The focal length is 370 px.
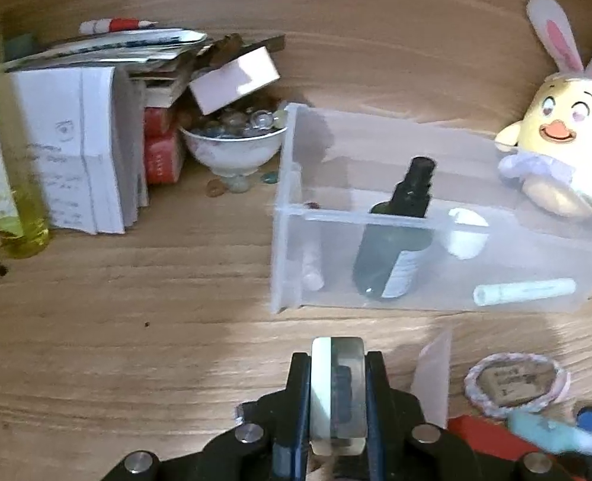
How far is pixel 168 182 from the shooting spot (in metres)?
0.304

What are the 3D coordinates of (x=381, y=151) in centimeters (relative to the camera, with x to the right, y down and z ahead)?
(7.6, -8.1, 31.5)

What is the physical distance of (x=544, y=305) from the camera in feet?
0.747

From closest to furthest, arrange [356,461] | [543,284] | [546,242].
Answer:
[356,461], [546,242], [543,284]

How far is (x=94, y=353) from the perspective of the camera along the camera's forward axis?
0.183 metres

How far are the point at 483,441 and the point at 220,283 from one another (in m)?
0.181

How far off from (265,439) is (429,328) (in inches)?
6.81

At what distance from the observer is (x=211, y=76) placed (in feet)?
0.922

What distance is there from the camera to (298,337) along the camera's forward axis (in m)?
0.207

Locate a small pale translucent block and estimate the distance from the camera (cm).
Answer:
(338,364), 10.3 cm

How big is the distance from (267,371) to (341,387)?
0.097 m

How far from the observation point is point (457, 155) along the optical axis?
0.312 m

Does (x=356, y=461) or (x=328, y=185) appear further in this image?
(x=328, y=185)

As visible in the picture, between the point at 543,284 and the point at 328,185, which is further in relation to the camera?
the point at 328,185

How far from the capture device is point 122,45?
8.90 inches

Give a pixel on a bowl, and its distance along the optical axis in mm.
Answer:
[236,150], 296 mm

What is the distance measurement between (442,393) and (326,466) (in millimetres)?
66

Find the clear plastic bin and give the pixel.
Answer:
(289,221)

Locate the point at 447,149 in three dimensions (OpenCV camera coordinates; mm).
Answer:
(137, -87, 309)

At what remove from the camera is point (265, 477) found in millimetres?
65
